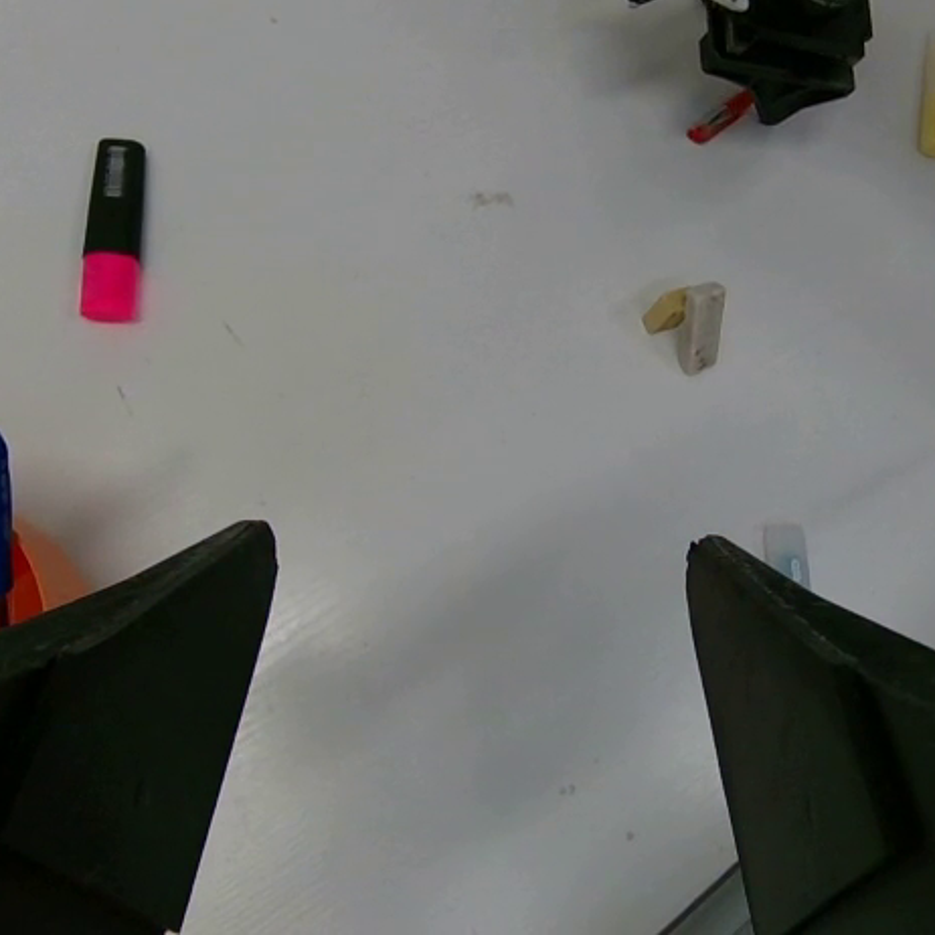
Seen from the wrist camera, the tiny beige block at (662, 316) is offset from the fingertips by 95 mm to the right.
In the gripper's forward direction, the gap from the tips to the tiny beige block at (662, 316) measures 280 mm.
